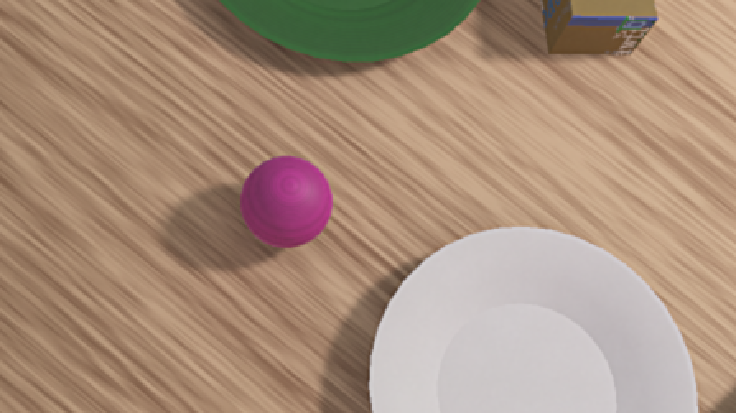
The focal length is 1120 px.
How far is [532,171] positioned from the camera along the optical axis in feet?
1.862

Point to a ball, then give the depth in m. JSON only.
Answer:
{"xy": [285, 201], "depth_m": 0.496}

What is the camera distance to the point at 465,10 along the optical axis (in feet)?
1.897

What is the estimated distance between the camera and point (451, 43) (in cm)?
58.7

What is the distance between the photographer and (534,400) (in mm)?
521

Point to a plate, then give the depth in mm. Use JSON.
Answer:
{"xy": [534, 395], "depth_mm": 522}

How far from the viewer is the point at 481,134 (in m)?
0.571
